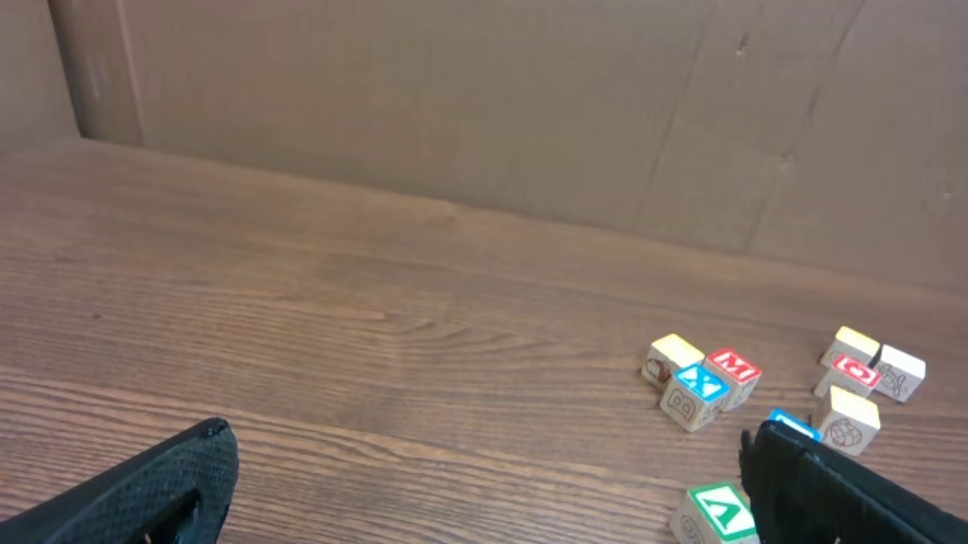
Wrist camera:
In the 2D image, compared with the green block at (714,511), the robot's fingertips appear higher.
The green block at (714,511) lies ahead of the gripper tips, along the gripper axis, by 100 millimetres.
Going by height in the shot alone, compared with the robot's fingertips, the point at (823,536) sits lower.
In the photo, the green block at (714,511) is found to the right of the gripper.
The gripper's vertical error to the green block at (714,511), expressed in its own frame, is 148 millimetres down.
